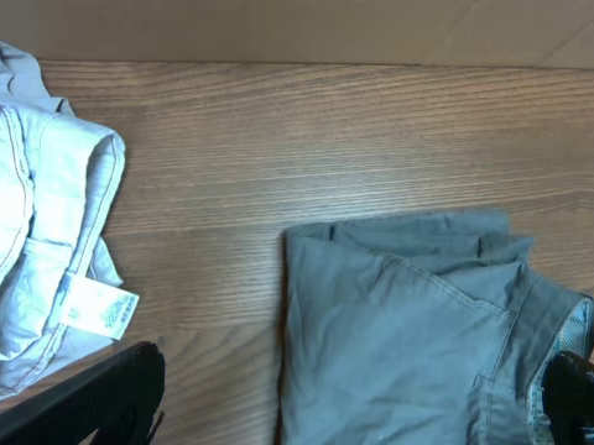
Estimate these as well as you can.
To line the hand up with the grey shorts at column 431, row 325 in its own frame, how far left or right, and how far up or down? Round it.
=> right by 3in and down by 7in
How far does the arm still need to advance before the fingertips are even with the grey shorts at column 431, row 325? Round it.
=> approximately 9in
